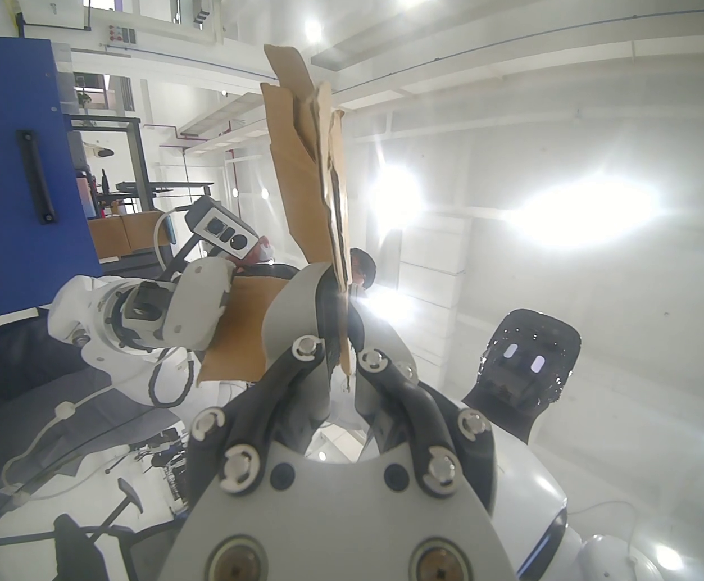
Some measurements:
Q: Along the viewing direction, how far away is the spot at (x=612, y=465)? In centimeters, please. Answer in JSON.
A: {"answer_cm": 326}
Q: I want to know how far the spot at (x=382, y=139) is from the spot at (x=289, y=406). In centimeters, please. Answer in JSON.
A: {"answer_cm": 590}
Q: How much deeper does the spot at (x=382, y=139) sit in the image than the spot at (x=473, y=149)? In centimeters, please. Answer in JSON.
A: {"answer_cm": 94}
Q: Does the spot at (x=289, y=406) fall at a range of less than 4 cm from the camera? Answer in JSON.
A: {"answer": false}
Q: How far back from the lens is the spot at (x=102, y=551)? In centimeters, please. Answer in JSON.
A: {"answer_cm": 107}
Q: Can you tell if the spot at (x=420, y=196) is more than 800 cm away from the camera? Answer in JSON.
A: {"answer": false}
